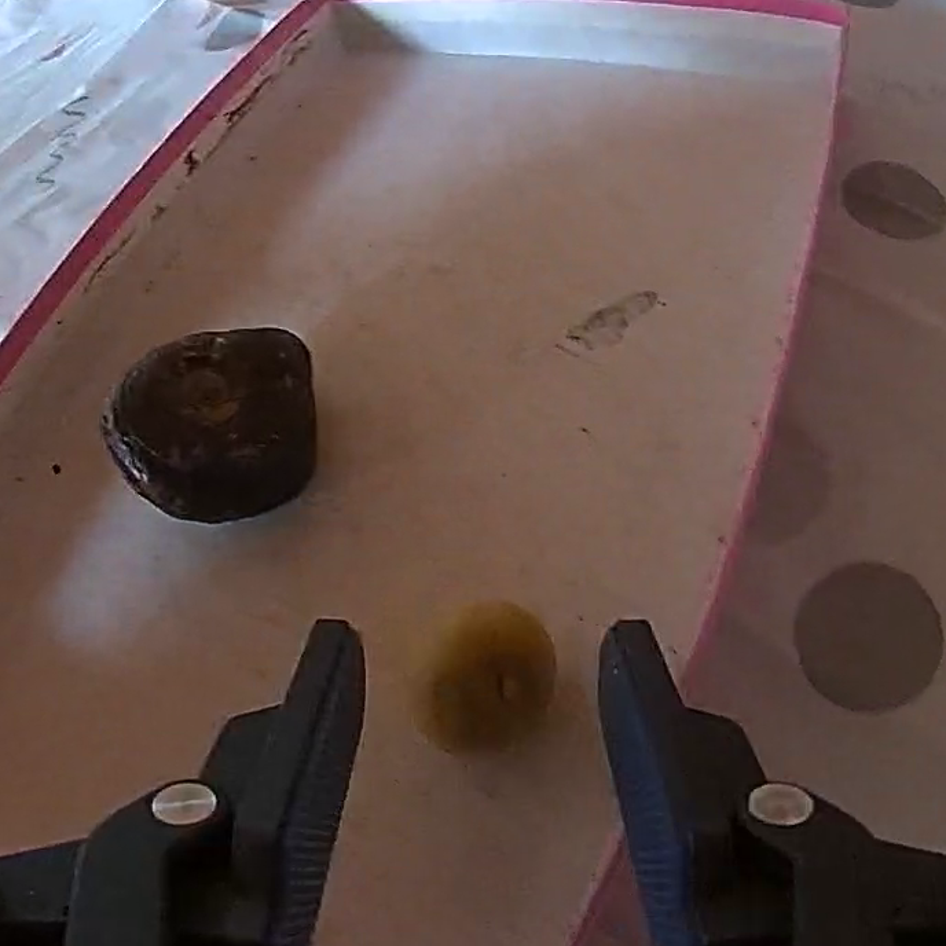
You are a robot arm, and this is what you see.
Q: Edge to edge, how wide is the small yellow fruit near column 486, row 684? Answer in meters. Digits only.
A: 0.025
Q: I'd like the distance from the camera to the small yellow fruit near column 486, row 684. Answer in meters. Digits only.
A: 0.144
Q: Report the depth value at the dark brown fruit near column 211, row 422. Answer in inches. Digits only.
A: 6.9
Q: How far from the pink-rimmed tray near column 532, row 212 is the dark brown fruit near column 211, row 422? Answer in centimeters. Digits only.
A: 10.5
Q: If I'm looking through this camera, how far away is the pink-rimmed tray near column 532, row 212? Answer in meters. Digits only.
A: 0.227
